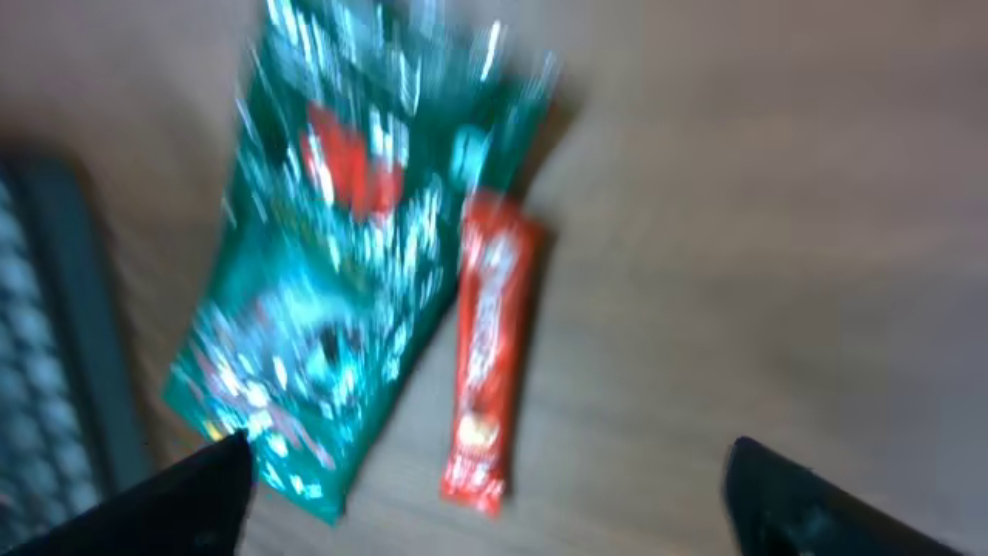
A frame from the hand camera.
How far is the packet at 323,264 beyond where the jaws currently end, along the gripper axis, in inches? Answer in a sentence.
Only counting the approach direction, the packet at 323,264 is forward of the fingertip plane by 6.0 inches.
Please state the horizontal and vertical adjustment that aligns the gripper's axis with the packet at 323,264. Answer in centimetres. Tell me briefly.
It's 8.2 centimetres to the left and 2.5 centimetres down.
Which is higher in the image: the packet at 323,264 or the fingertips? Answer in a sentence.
In the image, the packet at 323,264 appears higher than the fingertips.
